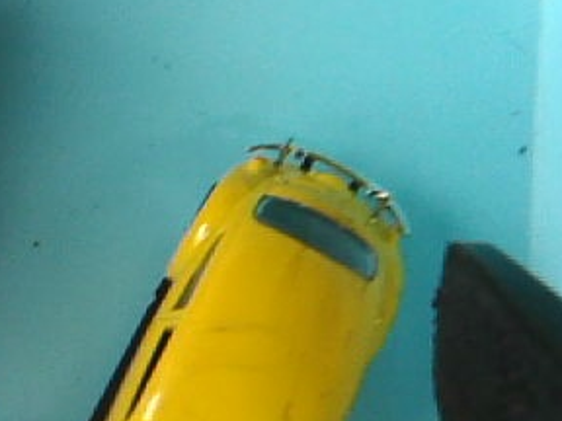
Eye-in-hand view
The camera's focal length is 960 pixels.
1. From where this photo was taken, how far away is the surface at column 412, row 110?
Roughly 24.1 centimeters
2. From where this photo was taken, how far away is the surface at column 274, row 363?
Roughly 19.2 centimeters
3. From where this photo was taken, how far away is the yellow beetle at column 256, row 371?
Roughly 19.1 centimeters
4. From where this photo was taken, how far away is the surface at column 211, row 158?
Roughly 22.9 centimeters
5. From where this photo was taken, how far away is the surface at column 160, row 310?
Roughly 20.0 centimeters
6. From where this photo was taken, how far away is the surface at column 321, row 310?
Roughly 19.7 centimeters
